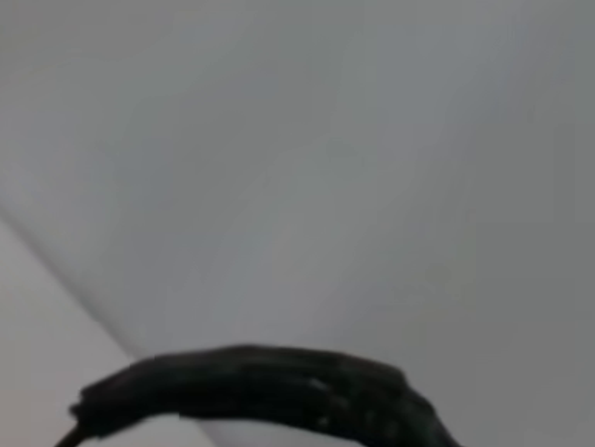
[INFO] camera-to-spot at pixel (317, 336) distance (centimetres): 52.6
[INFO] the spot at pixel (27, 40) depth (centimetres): 68.0
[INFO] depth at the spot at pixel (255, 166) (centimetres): 55.7
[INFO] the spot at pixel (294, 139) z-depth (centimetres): 54.2
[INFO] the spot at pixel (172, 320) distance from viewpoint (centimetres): 58.7
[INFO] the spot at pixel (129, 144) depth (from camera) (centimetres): 61.7
